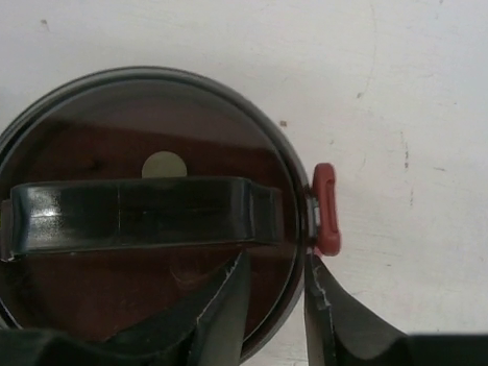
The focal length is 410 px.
(1) If this photo were flipped left-to-right, would the dark handle appear to the left or right of the red clip? Return JSON.
Solution: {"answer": "right"}
(2) If the robot finishes with the lid and moves on to the red clip, is its sideways motion in the image to the left or right? Return JSON.
Solution: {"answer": "right"}
(3) Scanning the photo bottom row first and moving up, which gets encountered earlier, the lid or the red clip? Return JSON.
Solution: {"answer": "the lid"}
